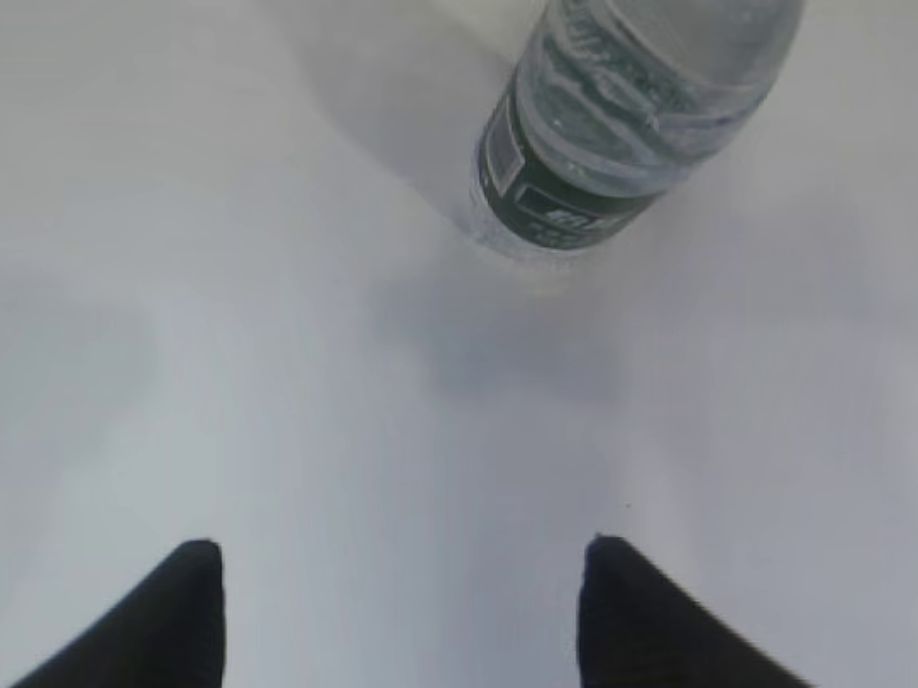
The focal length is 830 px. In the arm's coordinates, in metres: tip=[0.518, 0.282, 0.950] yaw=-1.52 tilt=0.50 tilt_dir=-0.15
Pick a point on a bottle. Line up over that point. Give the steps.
Bottle: pixel (630, 92)
Spot straight below the gripper: (342, 529)
Error right in the image ≈ 0.056 m
Error up in the image ≈ 0.104 m
Image right, in the arm's axes = (cos(yaw), sin(yaw)) = (cos(-1.52), sin(-1.52)) = (0.051, -0.999)
Image up, in the arm's axes = (-sin(yaw), cos(yaw)) = (0.999, 0.051)
Move = error right · image right + error up · image up = 0.056 · (0.051, -0.999) + 0.104 · (0.999, 0.051) = (0.107, -0.051) m
Target = tip + move = (0.518, 0.282) + (0.107, -0.051) = (0.625, 0.231) m
Distance to move = √(0.107² + (-0.051)²) = 0.119 m
Already lined up (within 0.02 m)? 0.119 ≥ 0.02, so no
